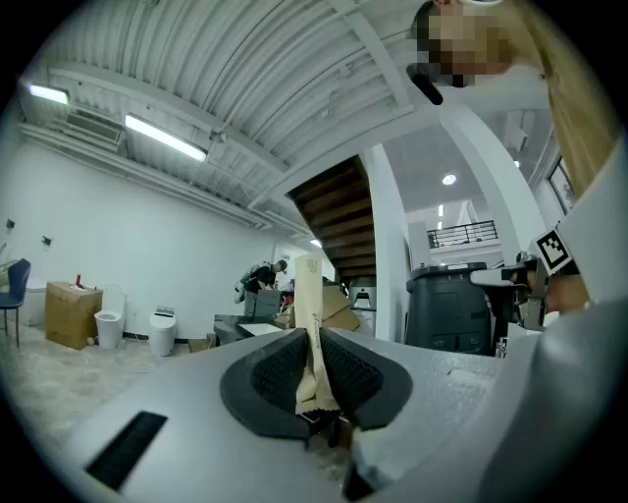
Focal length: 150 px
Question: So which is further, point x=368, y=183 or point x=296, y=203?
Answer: Point x=296, y=203

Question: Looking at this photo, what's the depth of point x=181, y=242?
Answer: Approx. 2.18 metres

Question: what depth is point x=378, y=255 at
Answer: Approx. 1.10 metres

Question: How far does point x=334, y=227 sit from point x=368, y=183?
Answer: Approx. 1.03 metres

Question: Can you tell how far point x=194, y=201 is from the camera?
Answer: Approx. 2.30 metres

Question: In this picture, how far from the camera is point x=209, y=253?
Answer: Approx. 2.58 metres

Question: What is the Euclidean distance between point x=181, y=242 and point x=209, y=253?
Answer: Approx. 0.59 metres

